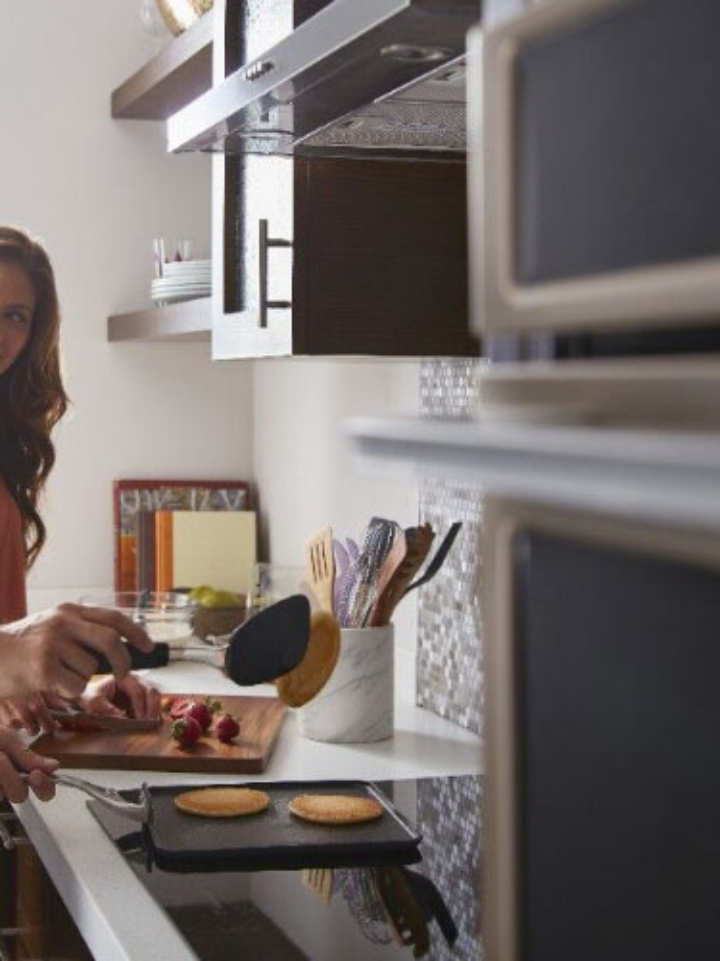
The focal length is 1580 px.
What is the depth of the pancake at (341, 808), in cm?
167.9
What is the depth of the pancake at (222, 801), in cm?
170.7
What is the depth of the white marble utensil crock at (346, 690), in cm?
209.6
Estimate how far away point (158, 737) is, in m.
1.970
